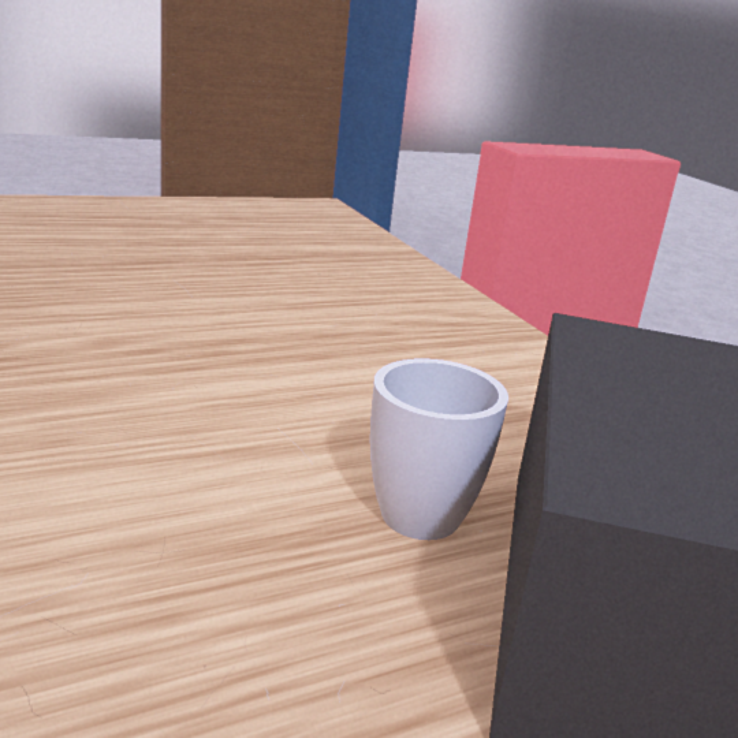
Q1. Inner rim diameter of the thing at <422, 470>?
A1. around 0.04 m

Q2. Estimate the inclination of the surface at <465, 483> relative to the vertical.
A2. around 8°

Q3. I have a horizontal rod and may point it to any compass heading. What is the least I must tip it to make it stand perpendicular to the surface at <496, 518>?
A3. around 90°

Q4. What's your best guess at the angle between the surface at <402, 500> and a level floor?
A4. around 77°

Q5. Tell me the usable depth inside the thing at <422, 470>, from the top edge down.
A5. around 0.05 m

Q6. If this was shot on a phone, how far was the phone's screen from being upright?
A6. around 25°

